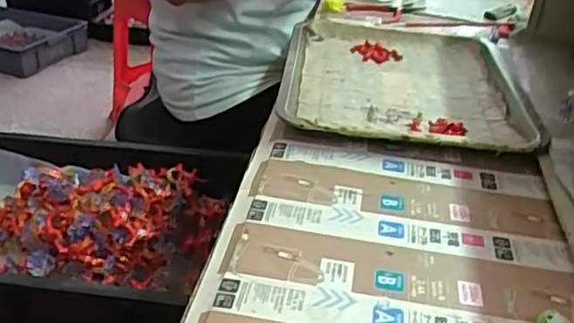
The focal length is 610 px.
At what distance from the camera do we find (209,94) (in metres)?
1.088

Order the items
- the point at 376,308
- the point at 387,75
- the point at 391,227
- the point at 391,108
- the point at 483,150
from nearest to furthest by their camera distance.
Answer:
the point at 376,308
the point at 391,227
the point at 483,150
the point at 391,108
the point at 387,75

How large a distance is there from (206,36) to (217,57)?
4.2cm

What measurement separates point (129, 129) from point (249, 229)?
34.33 inches

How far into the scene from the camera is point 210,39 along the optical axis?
104.3cm

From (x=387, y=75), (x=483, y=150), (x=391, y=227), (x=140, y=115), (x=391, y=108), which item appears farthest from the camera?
(x=140, y=115)

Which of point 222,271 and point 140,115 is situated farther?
point 140,115

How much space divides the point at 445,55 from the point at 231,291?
49.8 centimetres

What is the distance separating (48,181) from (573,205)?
0.651 m

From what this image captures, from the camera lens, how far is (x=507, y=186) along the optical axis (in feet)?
1.778

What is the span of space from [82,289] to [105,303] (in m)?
0.030

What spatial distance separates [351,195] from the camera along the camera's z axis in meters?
0.511

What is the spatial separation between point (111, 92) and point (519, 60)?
6.779 feet

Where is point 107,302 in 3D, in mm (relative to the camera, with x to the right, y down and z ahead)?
(-188, 148, 645)

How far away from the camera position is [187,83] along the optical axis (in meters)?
1.112

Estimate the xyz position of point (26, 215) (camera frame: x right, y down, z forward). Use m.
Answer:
(-0.349, 0.072, 0.824)

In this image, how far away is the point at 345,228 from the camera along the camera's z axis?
0.475 metres

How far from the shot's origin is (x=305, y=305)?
40.0 centimetres

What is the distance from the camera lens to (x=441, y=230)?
0.477 m

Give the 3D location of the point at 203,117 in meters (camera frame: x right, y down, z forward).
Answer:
(-0.152, -0.080, 1.122)

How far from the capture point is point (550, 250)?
468 mm

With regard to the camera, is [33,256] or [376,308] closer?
[376,308]

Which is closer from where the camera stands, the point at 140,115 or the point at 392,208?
the point at 392,208
